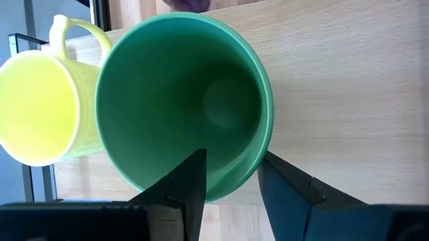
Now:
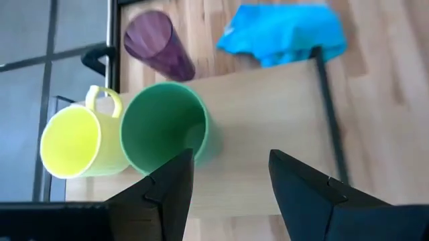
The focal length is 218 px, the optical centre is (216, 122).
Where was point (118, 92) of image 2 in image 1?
[109, 28]
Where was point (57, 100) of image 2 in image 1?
[17, 40]
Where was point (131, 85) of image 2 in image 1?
[124, 17]
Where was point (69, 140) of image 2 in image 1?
[36, 105]
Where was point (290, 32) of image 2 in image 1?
out of view
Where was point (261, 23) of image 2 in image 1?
out of view
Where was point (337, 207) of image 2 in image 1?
on the gripper
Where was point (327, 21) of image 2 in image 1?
out of view
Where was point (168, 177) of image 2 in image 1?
on the gripper
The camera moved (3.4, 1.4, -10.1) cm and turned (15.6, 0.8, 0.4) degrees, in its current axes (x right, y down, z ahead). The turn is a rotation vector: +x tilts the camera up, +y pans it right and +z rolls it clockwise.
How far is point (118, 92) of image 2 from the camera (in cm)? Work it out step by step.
Match in image 1: (109, 28)
Lens distortion: small
Without the rotation = (109, 28) rotated by (-15.6, -0.8, -0.4) degrees = (113, 93)
Shift in x = 113 - 118 = -5 px, too small to triangulate
Estimated depth ≈ 53.5 cm
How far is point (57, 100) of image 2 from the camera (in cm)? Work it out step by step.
Match in image 1: (17, 40)
Lens distortion: small
Without the rotation = (17, 40) rotated by (-15.6, -0.8, -0.4) degrees = (23, 104)
Shift in x = 23 - 57 = -34 px
Pixels from centre = 23 - 216 = -193 px
Depth = (focal length × move right - pixels from centre × move ahead) / shift = (218 × 3.4 - (-193) × (-10.1)) / (-34) = (741.2 - 1949.3) / (-34) = -1208.1 / (-34) = 35.5 cm
